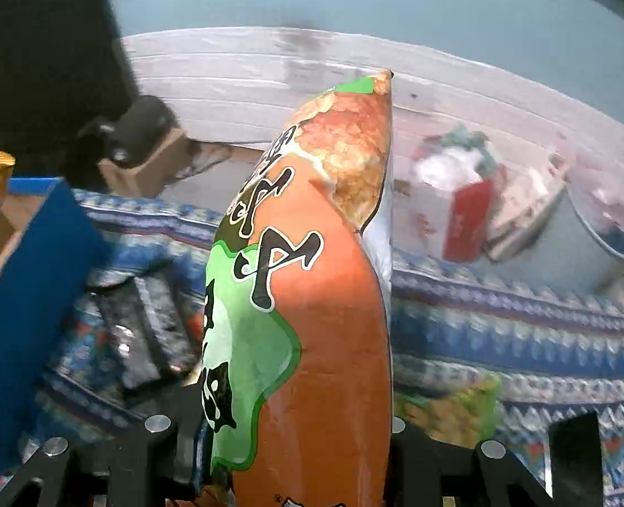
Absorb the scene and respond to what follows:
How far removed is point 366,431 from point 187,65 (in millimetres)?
976

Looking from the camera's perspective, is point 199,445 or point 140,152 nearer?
point 199,445

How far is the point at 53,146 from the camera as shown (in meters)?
0.68

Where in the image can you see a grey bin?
(592,237)

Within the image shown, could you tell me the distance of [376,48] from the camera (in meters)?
0.64

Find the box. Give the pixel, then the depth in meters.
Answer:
(10,315), 0.218 meters

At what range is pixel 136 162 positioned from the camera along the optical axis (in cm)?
84.0

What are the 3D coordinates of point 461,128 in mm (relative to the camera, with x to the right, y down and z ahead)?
(313, -258, 633)

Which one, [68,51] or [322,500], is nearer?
[322,500]

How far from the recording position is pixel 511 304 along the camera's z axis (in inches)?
11.92

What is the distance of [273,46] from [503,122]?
550mm

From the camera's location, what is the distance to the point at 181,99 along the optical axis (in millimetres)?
897

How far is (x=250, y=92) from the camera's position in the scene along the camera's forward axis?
0.82 m

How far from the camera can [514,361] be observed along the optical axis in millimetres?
284

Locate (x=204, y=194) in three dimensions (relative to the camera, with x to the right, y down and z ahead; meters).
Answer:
(-0.300, -0.171, 0.932)

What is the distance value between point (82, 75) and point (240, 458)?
994 millimetres

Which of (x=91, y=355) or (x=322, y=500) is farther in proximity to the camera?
(x=91, y=355)

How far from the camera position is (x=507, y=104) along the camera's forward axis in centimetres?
61.7

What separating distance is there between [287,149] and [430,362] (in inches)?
10.34
